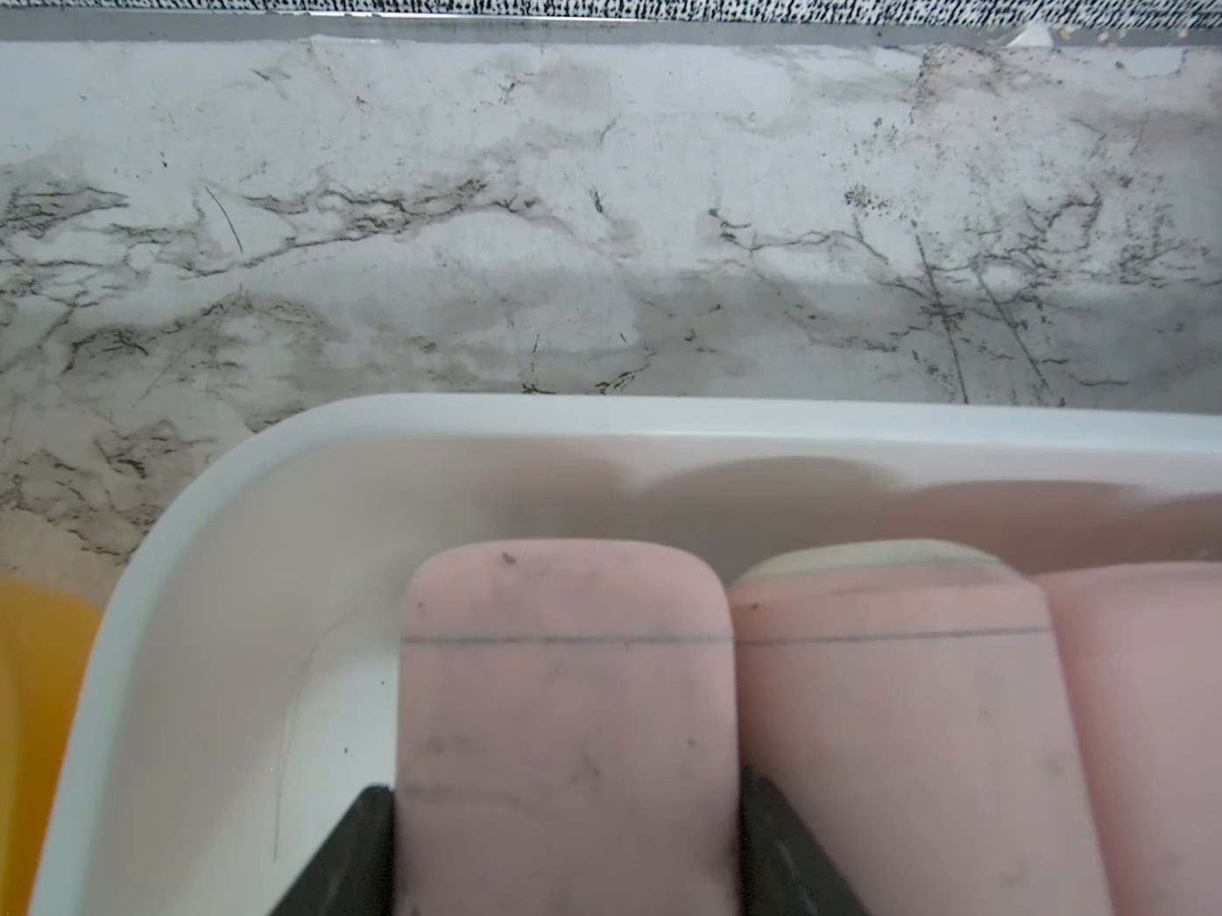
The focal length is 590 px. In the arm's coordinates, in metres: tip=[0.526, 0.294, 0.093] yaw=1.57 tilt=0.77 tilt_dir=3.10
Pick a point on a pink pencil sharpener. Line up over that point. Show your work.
Pink pencil sharpener: at (565, 708)
Going straight down, the gripper lands at: (563, 826)
Error right in the picture ≈ -0.001 m
Error up in the picture ≈ 0.017 m
Picture right, in the arm's axes = (cos(yaw), sin(yaw)) = (cos(1.57), sin(1.57)) = (0.001, 1.000)
Picture up, in the arm's axes = (-sin(yaw), cos(yaw)) = (-1.000, 0.001)
Move = error right * picture right + error up * picture up = -0.001 * (0.001, 1.000) + 0.017 * (-1.000, 0.001) = (-0.017, -0.001) m
Goal = tip + move = (0.526, 0.294) + (-0.017, -0.001) = (0.509, 0.293) m
Length of the move = sqrt((-0.017)^2 + (-0.001)^2) = 0.017 m
Lined up before the move (within 0.02 m)? 0.017 < 0.02, so yes
